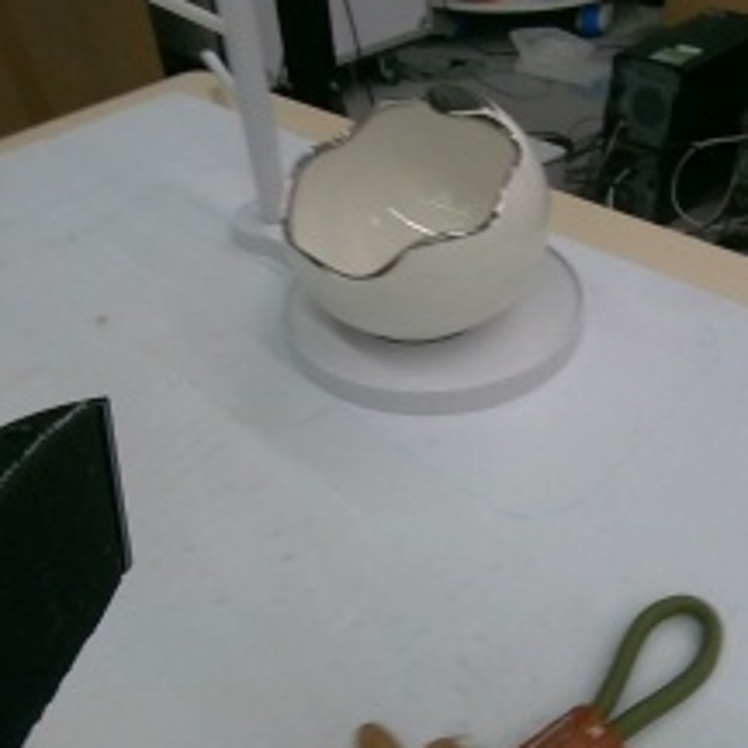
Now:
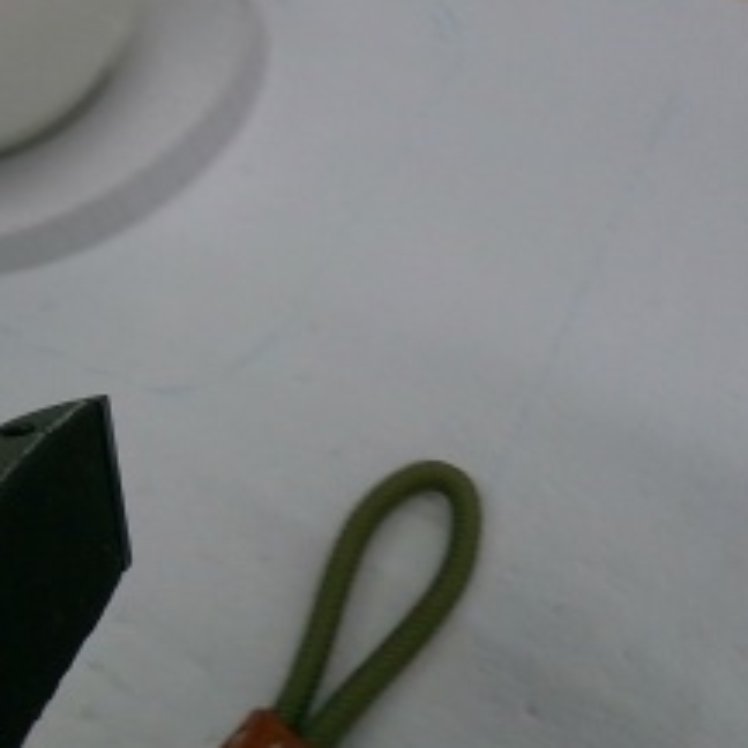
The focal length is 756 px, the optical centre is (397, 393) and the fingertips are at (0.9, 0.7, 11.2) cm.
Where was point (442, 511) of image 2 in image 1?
[696, 628]
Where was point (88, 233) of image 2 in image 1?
[460, 405]
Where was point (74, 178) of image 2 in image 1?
[459, 371]
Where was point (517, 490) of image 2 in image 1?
[746, 626]
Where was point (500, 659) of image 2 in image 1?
[728, 724]
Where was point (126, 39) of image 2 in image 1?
[507, 302]
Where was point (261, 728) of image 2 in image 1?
[585, 715]
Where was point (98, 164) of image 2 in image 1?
[476, 367]
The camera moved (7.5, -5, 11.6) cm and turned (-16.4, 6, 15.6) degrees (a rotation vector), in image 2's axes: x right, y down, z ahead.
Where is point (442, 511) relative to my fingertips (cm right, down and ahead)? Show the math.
In image 1: (696, 628)
Lens distortion: small
With the camera's turn undone = (696, 628) rotated by (16.4, -6, -15.6) degrees = (620, 331)
Parallax in y = 331 - 511 = -180 px
Pixels from centre = 331 - 393 = -62 px
Depth = (focal length × move down - pixels from centre × move ahead) / parallax = (756 × (-5) - (-62) × 11.6) / (-180) = (-3780 - (-719.2)) / (-180) = -3060.8 / (-180) = 17.0 cm
Right of the camera = (x - centre x) × depth / focal length = (442 - 397) × 17.0 / 756 = 1.0 cm
Down from the camera = (y - centre y) × depth / focal length = (511 - 393) × 17.0 / 756 = 2.7 cm
From the fingertips = (right, down, depth) - fingertips = (1.0, 2.7, 17.0) - (0.9, 0.7, 11.2) = (0.1, 2.0, 5.8) cm
Between the fingers? no
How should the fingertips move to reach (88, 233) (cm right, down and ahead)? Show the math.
In image 1: (460, 405)
Lens distortion: small
With the camera's turn undone = (460, 405) rotated by (16.4, -6, -15.6) degrees = (353, 179)
Parallax in x = 353 - 88 = 265 px
Pixels from centre = 353 - 397 = -44 px
Depth = (focal length × move right - pixels from centre × move ahead) / parallax = (756 × 7.5 - (-44) × 11.6) / 265 = (5670 - (-510.4)) / 265 = 6180.4 / 265 = 23.3 cm
Right of the camera = (x - centre x) × depth / focal length = (88 - 397) × 23.3 / 756 = -9.5 cm
Down from the camera = (y - centre y) × depth / focal length = (233 - 393) × 23.3 / 756 = -4.9 cm
From the fingertips = (right, down, depth) - fingertips = (-9.5, -4.9, 23.3) - (0.9, 0.7, 11.2) = (-10.4, -5.6, 12.1) cm
Between the fingers? no
